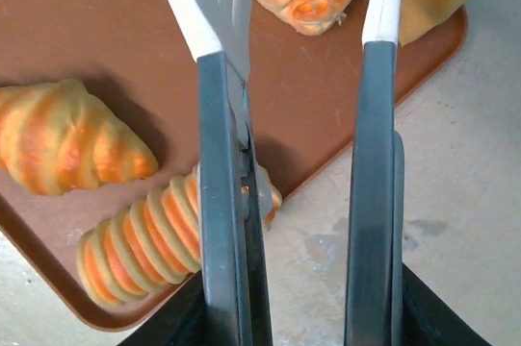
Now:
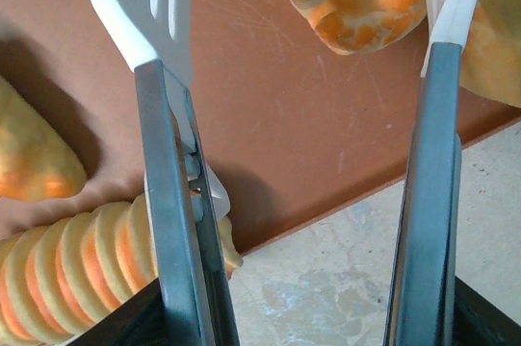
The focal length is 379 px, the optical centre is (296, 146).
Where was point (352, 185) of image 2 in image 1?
[352, 134]
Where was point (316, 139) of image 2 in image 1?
[315, 104]
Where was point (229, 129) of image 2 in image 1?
[253, 109]
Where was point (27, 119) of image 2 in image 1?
[119, 121]
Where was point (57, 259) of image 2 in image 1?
[145, 212]
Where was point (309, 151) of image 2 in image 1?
[313, 114]
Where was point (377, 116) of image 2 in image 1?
[354, 79]
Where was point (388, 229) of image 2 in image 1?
hidden
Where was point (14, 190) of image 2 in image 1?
[114, 166]
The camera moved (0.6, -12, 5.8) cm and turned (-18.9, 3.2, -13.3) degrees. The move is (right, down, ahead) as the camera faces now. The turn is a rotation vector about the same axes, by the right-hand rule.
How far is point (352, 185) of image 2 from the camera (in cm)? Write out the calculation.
Same point in image 1: (352, 134)
Lens distortion: small
Without the rotation = (352, 134) rotated by (18.9, -3.2, 13.3) degrees = (350, 16)
Parallax in y = 16 − 185 = -169 px
Pixels from centre = 16 − 146 = -130 px
Depth = (focal length × move down − pixels from centre × move ahead) ÷ parallax = (379 × (-12) − (-130) × 5.8) ÷ (-169) = (-4548 − (-754)) ÷ (-169) = -3794 ÷ (-169) = 22.4 cm
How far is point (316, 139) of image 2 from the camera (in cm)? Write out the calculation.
Same point in image 1: (315, 104)
Lens distortion: small
Without the rotation = (315, 104) rotated by (18.9, -3.2, 13.3) degrees = (320, -27)
Parallax in y = -27 − 139 = -166 px
Pixels from centre = -27 − 146 = -173 px
Depth = (focal length × move down − pixels from centre × move ahead) ÷ parallax = (379 × (-12) − (-173) × 5.8) ÷ (-166) = (-4548 − (-1003.4)) ÷ (-166) = -3544.6 ÷ (-166) = 21.4 cm
